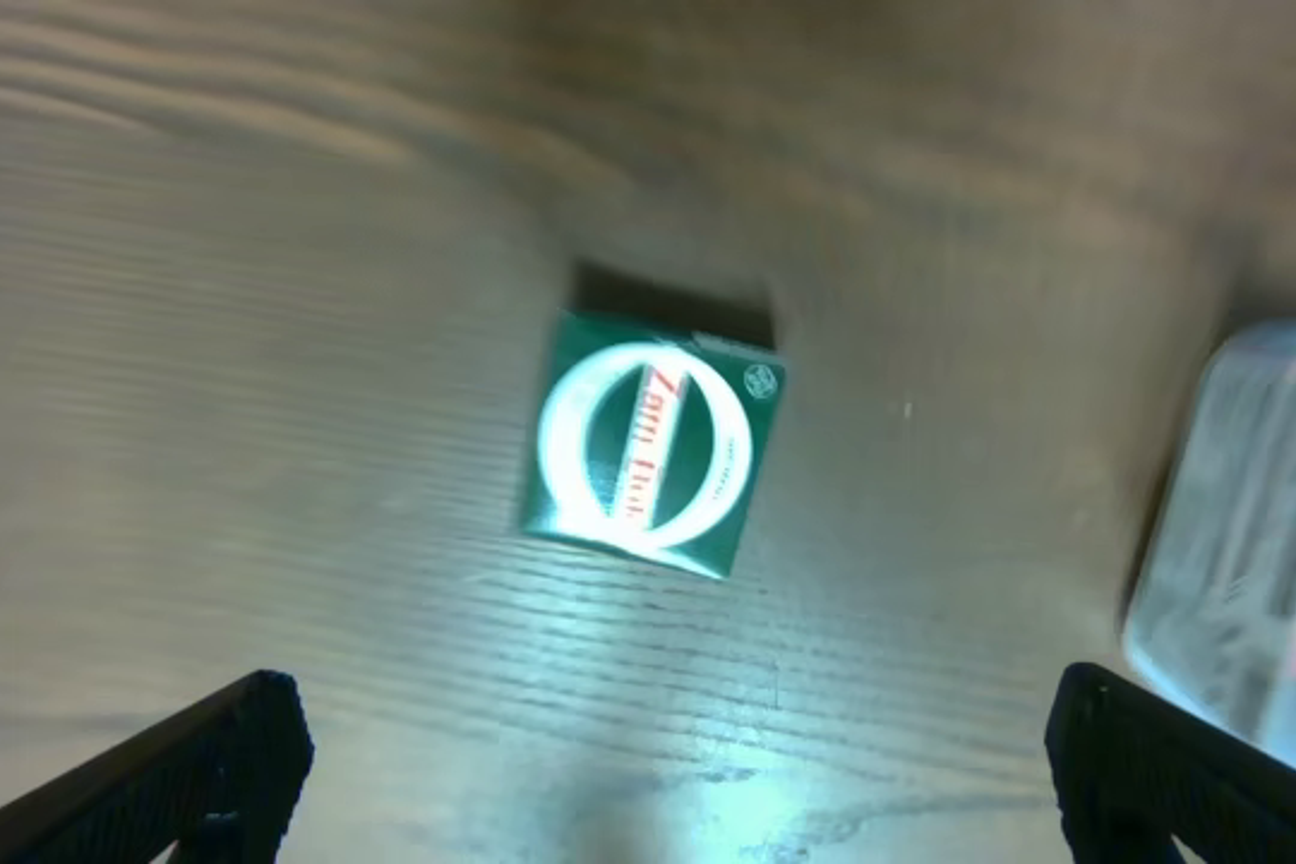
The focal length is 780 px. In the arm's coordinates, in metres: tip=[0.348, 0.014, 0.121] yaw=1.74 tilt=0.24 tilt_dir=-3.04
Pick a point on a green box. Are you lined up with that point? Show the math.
Green box: pixel (661, 399)
Where the gripper would land: (648, 462)
Offset right in the image ≈ 0.003 m
Offset up in the image ≈ 0.018 m
Image right, in the arm's axes = (cos(yaw), sin(yaw)) = (cos(1.74), sin(1.74)) = (-0.168, 0.986)
Image up, in the arm's axes = (-sin(yaw), cos(yaw)) = (-0.986, -0.168)
Move = offset right × image right + offset up × image up = 0.003 × (-0.168, 0.986) + 0.018 × (-0.986, -0.168) = (-0.018, 0.000) m
New position = tip + move = (0.348, 0.014) + (-0.018, 0.000) = (0.330, 0.014) m
Distance to move = √((-0.018)² + 0.000²) = 0.018 m
Lined up (within 0.02 m)? 0.018 < 0.02, so yes
